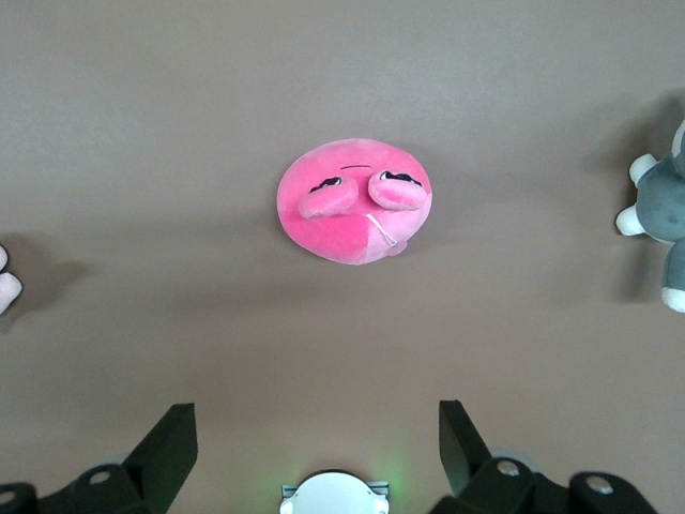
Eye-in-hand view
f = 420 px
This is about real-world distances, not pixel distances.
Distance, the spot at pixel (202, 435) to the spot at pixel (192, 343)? around 170 mm
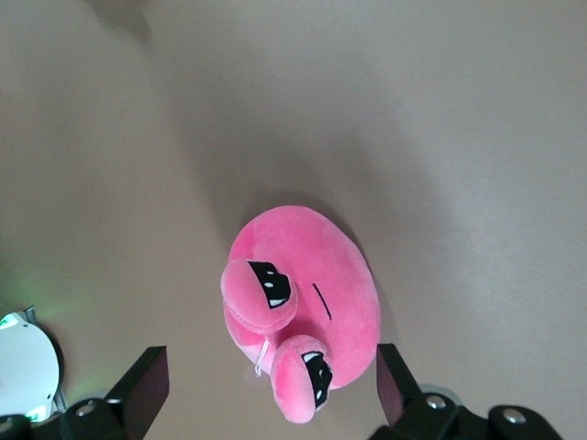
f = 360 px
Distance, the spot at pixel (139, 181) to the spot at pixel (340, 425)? around 425 mm
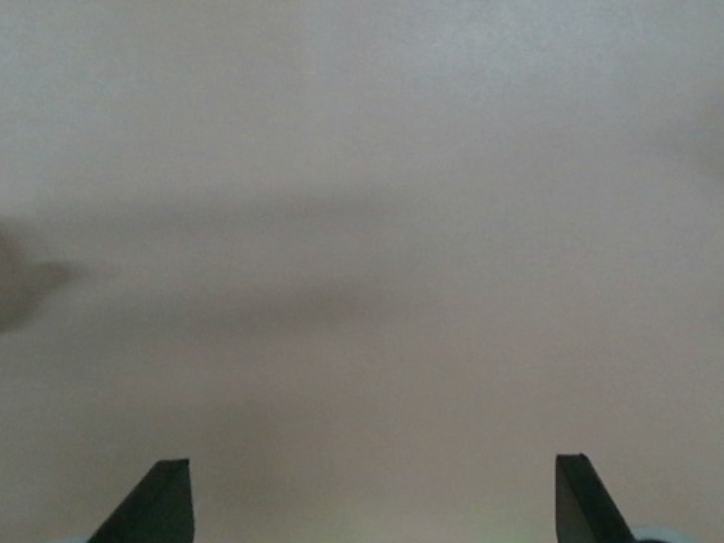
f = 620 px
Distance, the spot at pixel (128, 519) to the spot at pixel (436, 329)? around 551 mm
